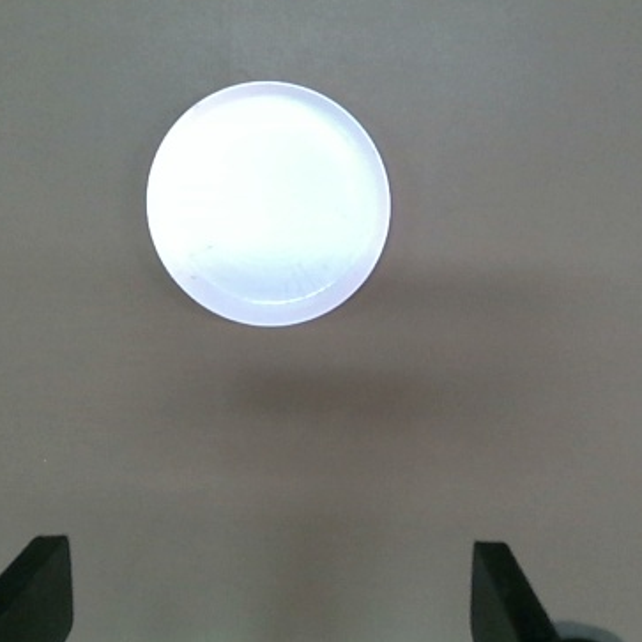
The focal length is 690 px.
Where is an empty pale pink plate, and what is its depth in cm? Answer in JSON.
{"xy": [267, 204], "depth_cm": 53.1}
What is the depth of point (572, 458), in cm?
58.4
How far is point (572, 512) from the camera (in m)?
0.597
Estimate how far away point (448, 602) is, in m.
0.620
